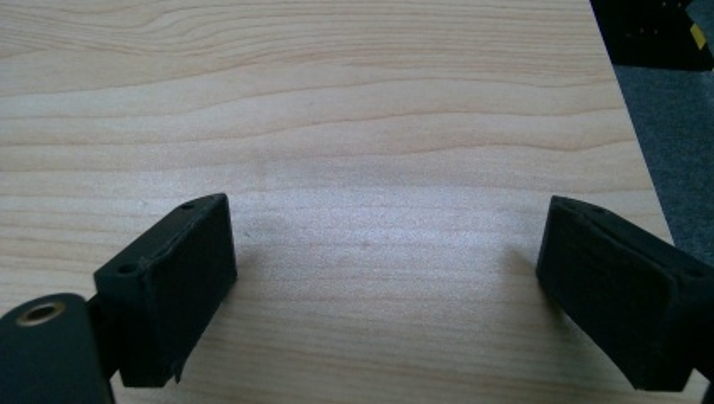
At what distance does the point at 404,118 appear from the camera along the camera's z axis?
0.413 ft

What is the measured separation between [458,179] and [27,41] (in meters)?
0.170

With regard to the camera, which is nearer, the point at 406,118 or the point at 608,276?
the point at 608,276

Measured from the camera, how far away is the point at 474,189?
114 mm

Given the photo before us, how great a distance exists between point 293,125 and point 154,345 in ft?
0.267

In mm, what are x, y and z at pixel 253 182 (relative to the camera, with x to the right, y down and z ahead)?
(-32, -6, 114)

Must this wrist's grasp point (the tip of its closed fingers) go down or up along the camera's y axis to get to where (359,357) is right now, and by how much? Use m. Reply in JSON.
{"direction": "down", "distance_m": 0.033}

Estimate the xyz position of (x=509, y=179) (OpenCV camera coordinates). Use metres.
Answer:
(0.048, -0.007, 0.116)

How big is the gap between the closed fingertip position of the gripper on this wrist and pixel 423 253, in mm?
15

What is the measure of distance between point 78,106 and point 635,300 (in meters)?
0.167

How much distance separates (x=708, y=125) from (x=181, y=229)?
1.212m

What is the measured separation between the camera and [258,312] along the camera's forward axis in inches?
3.81

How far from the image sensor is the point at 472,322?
9.6 cm

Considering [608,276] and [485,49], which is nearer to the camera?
[608,276]

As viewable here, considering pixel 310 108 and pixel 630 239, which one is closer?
pixel 630 239

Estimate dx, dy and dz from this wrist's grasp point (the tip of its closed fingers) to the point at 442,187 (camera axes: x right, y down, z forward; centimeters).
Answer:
(1.8, -1.1, 0.2)

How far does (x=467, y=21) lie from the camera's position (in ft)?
0.488

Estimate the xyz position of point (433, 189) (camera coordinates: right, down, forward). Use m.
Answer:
(0.024, -0.004, 0.114)

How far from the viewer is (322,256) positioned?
0.341 feet

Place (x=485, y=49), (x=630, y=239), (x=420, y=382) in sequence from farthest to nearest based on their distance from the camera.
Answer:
1. (x=485, y=49)
2. (x=420, y=382)
3. (x=630, y=239)

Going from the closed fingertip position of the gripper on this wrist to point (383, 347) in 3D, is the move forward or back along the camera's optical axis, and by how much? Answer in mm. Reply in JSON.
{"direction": "back", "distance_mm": 19}

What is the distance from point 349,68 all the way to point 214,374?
108 millimetres

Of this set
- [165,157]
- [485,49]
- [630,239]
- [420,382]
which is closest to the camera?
[630,239]

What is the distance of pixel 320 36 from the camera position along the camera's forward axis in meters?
0.144

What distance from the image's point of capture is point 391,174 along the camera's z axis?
0.381ft

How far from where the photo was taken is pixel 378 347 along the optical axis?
0.093 metres

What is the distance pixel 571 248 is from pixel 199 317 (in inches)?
3.14
